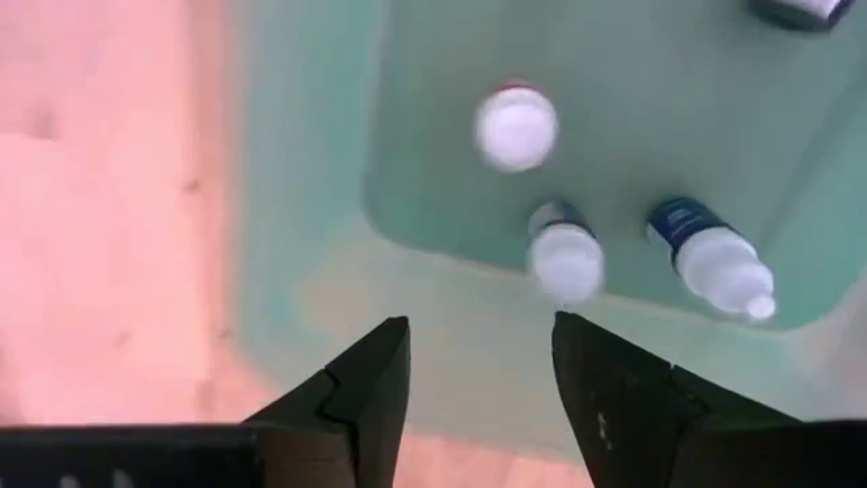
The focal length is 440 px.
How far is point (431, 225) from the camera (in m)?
0.157
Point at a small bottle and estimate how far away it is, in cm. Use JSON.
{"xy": [724, 273], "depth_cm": 11.2}
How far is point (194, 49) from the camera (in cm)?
13.6
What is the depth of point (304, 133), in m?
0.145
